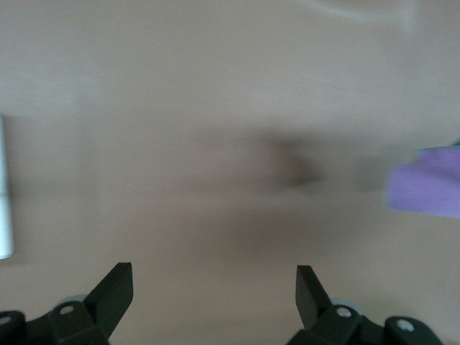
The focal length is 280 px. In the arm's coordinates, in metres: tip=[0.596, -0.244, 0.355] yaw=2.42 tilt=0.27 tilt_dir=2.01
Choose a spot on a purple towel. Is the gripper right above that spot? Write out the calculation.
Purple towel: at (424, 186)
Where the gripper would land: (178, 174)
Offset right in the image ≈ 0.282 m
Offset up in the image ≈ 0.010 m (as if seen from straight overhead; perspective puts the point's pixel below the landing spot)
Image right, in the arm's axes = (cos(yaw), sin(yaw)) = (cos(2.42), sin(2.42)) = (-0.751, 0.661)
Image up, in the arm's axes = (-sin(yaw), cos(yaw)) = (-0.661, -0.751)
Move = offset right × image right + offset up × image up = 0.282 × (-0.751, 0.661) + 0.010 × (-0.661, -0.751) = (-0.218, 0.179) m
Target = tip + move = (0.596, -0.244) + (-0.218, 0.179) = (0.378, -0.065) m
Length of the move = √((-0.218)² + 0.179²) = 0.282 m
Lined up (within 0.02 m)? 0.282 ≥ 0.02, so no
